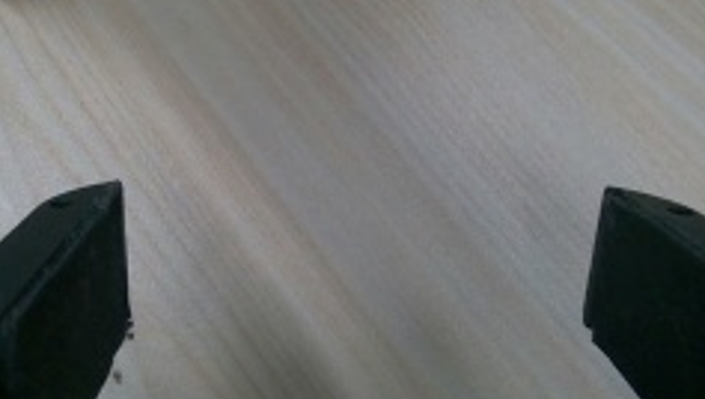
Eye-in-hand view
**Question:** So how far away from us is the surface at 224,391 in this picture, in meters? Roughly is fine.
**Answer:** approx. 0.13 meters

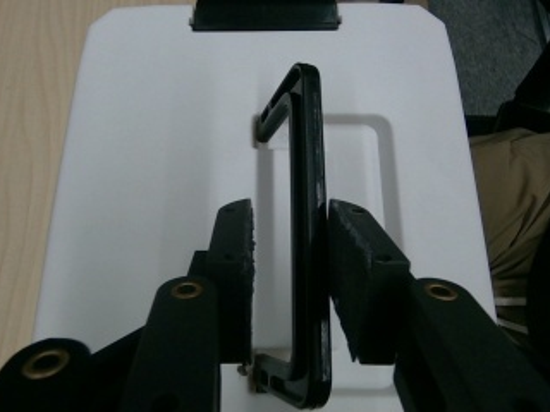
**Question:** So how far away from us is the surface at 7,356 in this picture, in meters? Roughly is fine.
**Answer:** approx. 0.27 meters

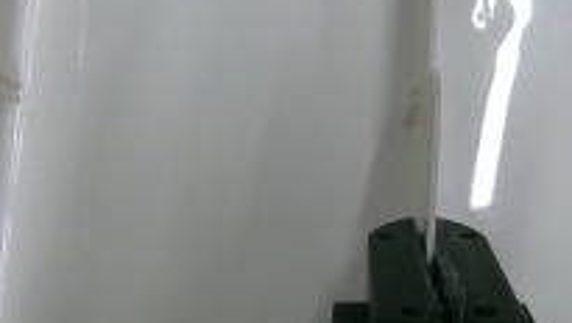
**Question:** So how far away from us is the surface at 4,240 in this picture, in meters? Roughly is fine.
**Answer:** approx. 0.19 meters

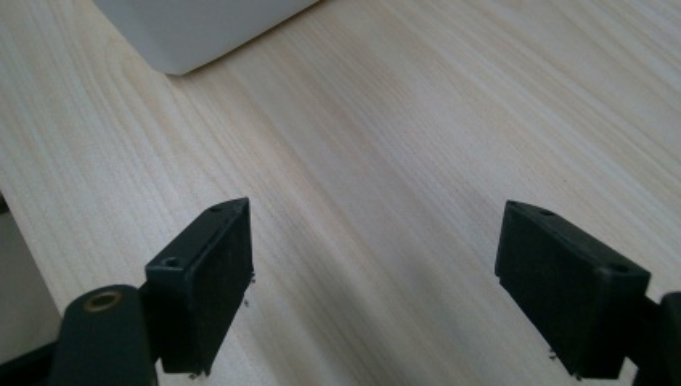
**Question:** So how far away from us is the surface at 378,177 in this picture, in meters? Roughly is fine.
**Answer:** approx. 0.15 meters

